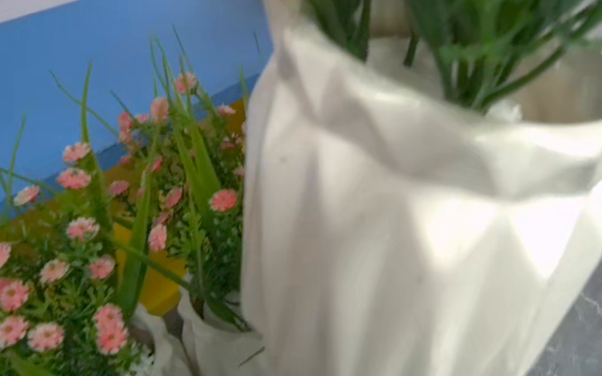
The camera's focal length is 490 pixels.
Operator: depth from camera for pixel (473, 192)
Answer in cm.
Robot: 7.8 centimeters
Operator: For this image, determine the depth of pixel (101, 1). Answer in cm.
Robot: 46.4 centimeters
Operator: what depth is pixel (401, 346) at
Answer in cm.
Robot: 9.4 centimeters
